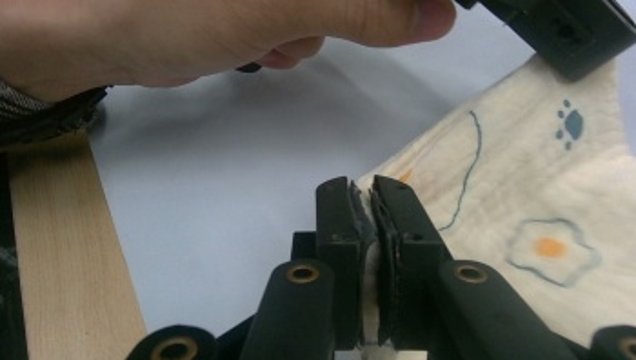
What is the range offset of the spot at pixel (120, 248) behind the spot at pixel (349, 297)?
Around 9 centimeters.
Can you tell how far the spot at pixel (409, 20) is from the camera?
Around 12 centimeters.
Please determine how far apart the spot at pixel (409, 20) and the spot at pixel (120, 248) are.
Around 14 centimeters.
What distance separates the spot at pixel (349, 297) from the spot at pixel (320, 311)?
Around 2 centimeters.
